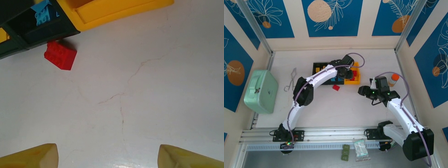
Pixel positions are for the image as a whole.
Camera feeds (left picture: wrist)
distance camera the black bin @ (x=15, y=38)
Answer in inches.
About 11.2 inches.
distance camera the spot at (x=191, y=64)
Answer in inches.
About 7.3 inches.
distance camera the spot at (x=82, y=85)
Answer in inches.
About 10.5 inches.
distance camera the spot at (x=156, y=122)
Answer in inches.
About 8.0 inches.
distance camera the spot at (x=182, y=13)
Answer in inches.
About 7.5 inches.
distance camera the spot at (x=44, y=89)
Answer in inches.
About 12.6 inches.
